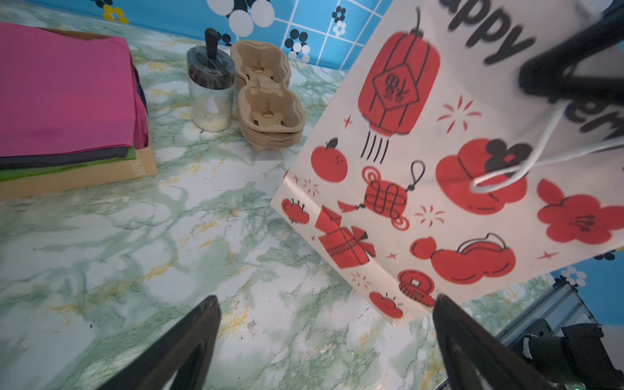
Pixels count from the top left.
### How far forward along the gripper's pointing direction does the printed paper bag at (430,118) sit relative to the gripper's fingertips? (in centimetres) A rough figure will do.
Roughly 9 cm ahead of the tips.

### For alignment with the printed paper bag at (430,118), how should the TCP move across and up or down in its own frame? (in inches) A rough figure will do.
It's 3 in right and 2 in up in the gripper's frame.

